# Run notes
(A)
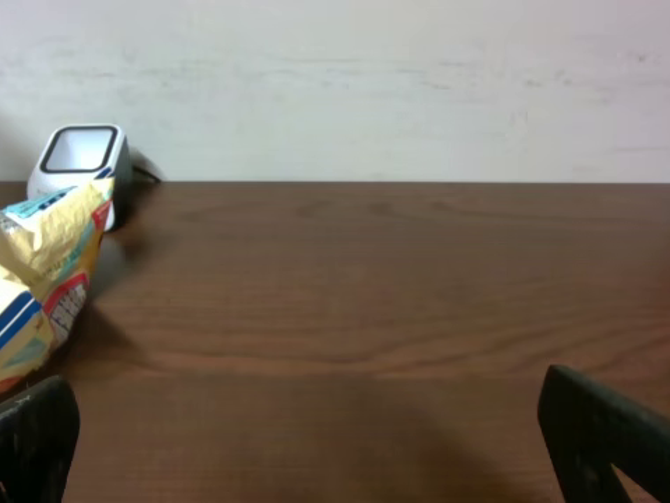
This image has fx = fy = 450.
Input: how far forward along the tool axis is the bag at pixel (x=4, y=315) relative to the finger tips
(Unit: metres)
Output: 0.157m in the pointing direction.
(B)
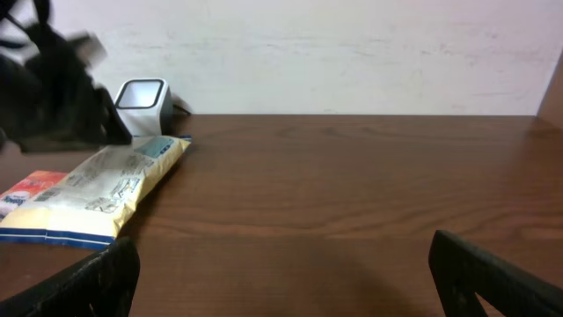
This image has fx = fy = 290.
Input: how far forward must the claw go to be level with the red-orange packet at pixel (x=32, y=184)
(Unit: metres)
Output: Still 0.230m.
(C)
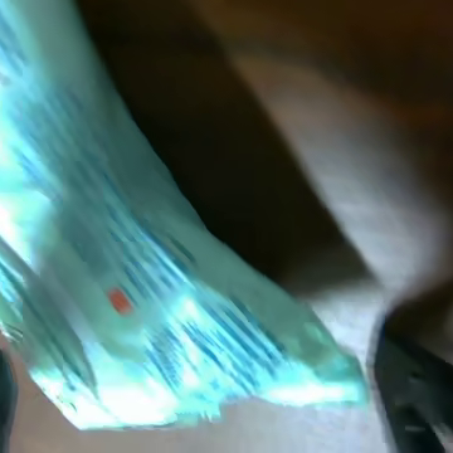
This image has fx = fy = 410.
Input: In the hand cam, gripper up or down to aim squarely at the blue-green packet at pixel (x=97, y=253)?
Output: Up in the wrist-cam view.
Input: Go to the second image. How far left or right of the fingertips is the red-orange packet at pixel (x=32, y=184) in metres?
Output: It's 0.307m to the left.
